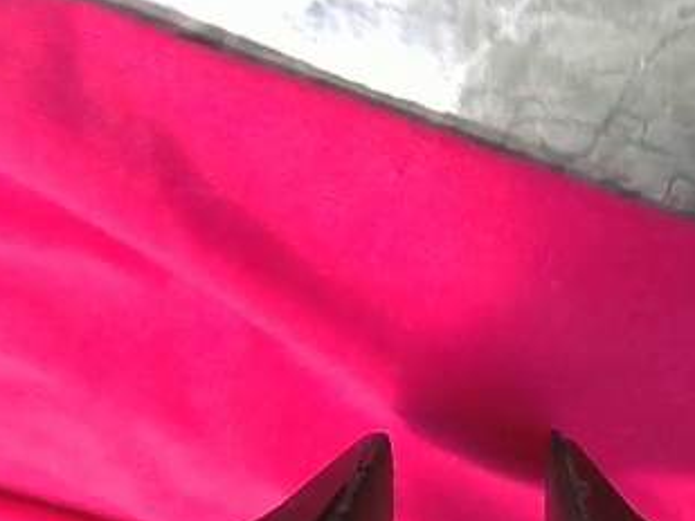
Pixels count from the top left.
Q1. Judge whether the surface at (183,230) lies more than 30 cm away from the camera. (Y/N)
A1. N

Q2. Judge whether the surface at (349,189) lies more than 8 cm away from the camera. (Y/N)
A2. Y

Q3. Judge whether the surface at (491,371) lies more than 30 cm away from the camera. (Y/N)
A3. N

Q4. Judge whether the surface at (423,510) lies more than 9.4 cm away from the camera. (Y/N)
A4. Y

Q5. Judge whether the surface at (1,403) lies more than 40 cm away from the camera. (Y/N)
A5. N

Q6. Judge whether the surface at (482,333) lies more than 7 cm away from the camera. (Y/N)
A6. Y

